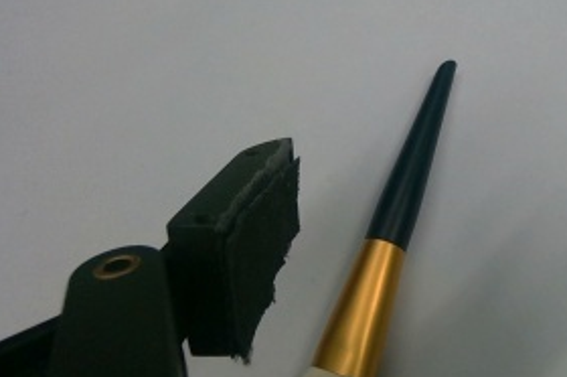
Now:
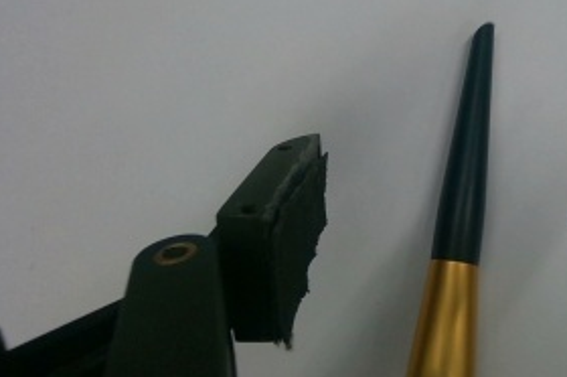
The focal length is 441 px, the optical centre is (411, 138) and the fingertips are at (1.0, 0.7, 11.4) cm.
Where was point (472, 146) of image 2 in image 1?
[419, 152]
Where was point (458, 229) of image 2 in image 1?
[393, 214]
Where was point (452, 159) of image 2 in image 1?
[399, 159]
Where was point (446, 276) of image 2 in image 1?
[374, 253]
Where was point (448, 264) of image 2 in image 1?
[377, 244]
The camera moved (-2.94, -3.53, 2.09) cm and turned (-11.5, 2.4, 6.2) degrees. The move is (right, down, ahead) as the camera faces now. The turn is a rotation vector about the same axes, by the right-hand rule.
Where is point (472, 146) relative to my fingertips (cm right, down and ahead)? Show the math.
Same point in image 1: (419, 152)
Lens distortion: small
Corrected for the turn = (419, 152) rotated by (11.5, -2.4, -6.2) degrees = (397, 63)
Disparity in y = 63 - 146 = -83 px
Pixels from centre = 63 - 138 = -75 px
Depth = (focal length · move down - pixels from centre · move ahead) / disparity = (441 · (-3.53) - (-75) · 2.09) / (-83) = (-1556.73 - (-156.75)) / (-83) = -1399.98 / (-83) = 16.9 cm
Right of the camera = (x - centre x) · depth / focal length = (472 - 411) · 16.9 / 441 = 2.3 cm
Down from the camera = (y - centre y) · depth / focal length = (146 - 138) · 16.9 / 441 = 0.3 cm
From the fingertips = (right, down, depth) - fingertips = (2.3, 0.3, 16.9) - (1.0, 0.7, 11.4) = (1.3, -0.4, 5.5) cm
Between the fingers? no
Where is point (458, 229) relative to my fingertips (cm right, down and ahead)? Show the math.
Same point in image 1: (393, 214)
Lens distortion: small
Corrected for the turn = (393, 214) rotated by (11.5, -2.4, -6.2) degrees = (378, 127)
Disparity in y = 127 - 229 = -102 px
Pixels from centre = 127 - 138 = -11 px
Depth = (focal length · move down - pixels from centre · move ahead) / disparity = (441 · (-3.53) - (-11) · 2.09) / (-102) = (-1556.73 - (-22.99)) / (-102) = -1533.74 / (-102) = 15.0 cm
Right of the camera = (x - centre x) · depth / focal length = (458 - 411) · 15.0 / 441 = 1.6 cm
Down from the camera = (y - centre y) · depth / focal length = (229 - 138) · 15.0 / 441 = 3.1 cm
From the fingertips = (right, down, depth) - fingertips = (1.6, 3.1, 15.0) - (1.0, 0.7, 11.4) = (0.6, 2.4, 3.6) cm
Between the fingers? no
